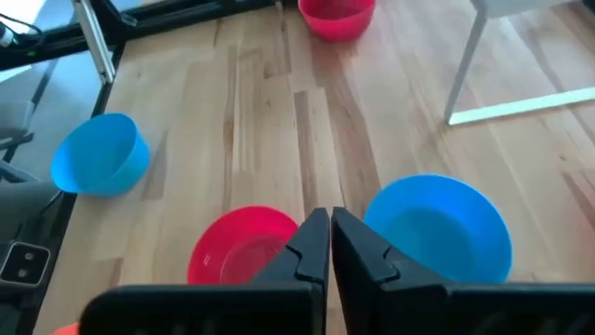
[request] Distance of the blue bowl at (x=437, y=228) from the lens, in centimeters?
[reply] 30.7 cm
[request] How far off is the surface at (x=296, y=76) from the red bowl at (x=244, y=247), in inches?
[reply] 10.0 in
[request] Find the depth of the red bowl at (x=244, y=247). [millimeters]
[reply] 338 mm
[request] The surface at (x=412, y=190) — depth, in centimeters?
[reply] 30.3 cm
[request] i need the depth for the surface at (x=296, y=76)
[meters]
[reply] 0.451 m
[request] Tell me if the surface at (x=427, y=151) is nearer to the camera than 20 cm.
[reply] No
